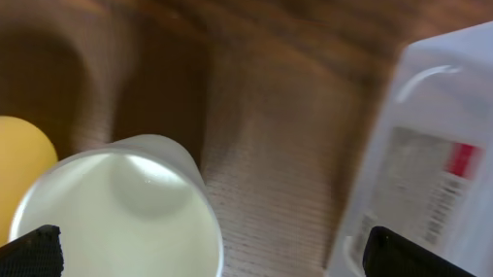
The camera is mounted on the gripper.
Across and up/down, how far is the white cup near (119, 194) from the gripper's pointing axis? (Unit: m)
Left: 0.055 metres, down: 0.049 metres.

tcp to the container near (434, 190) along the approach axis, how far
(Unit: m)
0.053 metres.

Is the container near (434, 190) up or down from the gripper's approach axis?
Down.

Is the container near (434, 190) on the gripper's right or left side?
Right.

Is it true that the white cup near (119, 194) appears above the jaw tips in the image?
Yes.

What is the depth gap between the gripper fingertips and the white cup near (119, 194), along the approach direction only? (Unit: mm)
87 millimetres.

